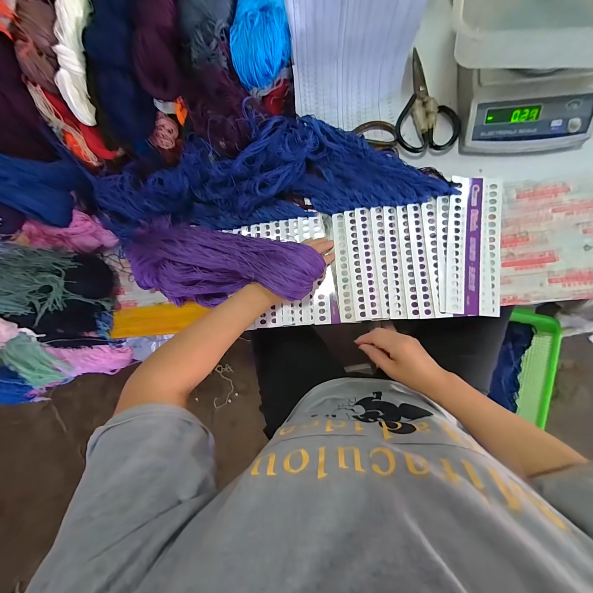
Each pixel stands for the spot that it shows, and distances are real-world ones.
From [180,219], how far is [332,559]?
57.2 centimetres

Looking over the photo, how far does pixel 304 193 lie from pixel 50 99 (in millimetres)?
458

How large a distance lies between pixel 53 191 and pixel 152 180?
0.517 feet

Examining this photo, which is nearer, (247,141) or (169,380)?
(169,380)

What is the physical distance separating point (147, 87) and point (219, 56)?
5.27 inches

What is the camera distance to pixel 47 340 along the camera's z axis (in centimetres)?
48.7

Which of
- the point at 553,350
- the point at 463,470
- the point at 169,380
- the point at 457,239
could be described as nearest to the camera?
the point at 463,470

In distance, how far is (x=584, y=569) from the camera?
163 millimetres

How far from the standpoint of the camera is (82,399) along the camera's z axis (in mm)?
1469

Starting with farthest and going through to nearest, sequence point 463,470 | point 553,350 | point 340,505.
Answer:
point 553,350, point 463,470, point 340,505

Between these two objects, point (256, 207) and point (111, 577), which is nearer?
point (111, 577)

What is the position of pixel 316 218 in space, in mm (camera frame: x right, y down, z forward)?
(38, -151, 495)

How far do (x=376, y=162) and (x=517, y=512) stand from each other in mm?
488

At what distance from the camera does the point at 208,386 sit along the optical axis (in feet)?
3.896

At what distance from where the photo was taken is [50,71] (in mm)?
389

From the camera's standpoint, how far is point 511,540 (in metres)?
0.171

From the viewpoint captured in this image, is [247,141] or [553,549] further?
[247,141]

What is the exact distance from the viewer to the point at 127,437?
0.258 metres

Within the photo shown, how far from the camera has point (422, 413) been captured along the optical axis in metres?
0.324

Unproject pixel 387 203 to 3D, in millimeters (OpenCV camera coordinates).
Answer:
(167, -170, 468)

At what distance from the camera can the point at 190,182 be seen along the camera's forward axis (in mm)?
505

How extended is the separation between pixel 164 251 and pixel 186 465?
353 millimetres

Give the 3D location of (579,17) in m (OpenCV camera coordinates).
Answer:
(0.438, -0.431, 0.394)
